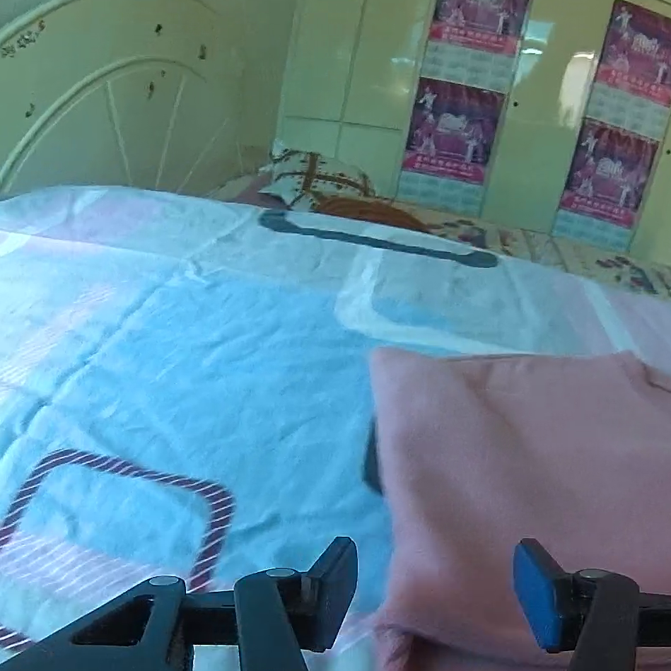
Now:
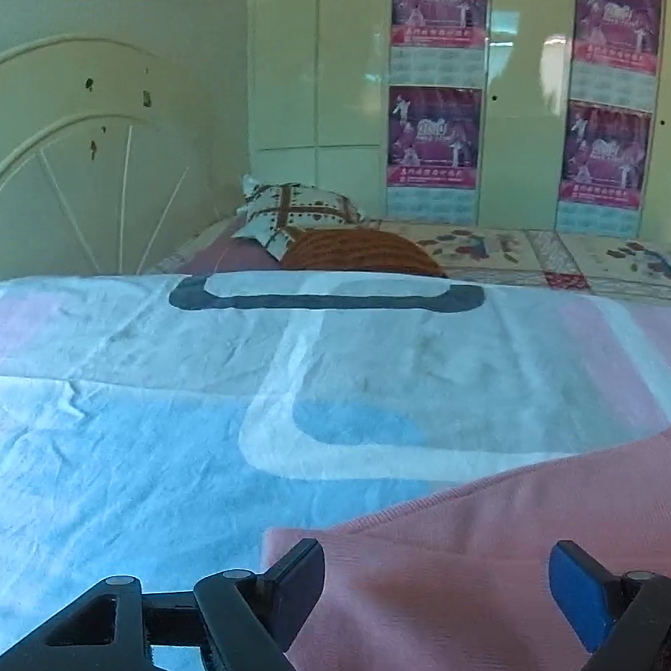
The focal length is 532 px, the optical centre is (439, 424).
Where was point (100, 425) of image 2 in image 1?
[227, 289]
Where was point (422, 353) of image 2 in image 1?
[454, 286]
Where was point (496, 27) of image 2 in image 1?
[528, 35]
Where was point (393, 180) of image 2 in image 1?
[408, 165]
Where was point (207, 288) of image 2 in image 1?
[288, 219]
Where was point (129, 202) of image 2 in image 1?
[171, 144]
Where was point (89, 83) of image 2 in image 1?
[158, 28]
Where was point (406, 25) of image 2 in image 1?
[446, 23]
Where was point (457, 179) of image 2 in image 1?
[468, 174]
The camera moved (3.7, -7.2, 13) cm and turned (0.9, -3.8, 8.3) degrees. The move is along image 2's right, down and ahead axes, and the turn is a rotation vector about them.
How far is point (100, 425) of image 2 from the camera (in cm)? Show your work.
Same point in image 1: (227, 289)
Lens distortion: too large to triangulate
Depth by eye ≈ 24.5 cm
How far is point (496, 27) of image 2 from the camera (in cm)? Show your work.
Same point in image 1: (528, 35)
Lens distortion: too large to triangulate
Depth by eye ≈ 172.3 cm
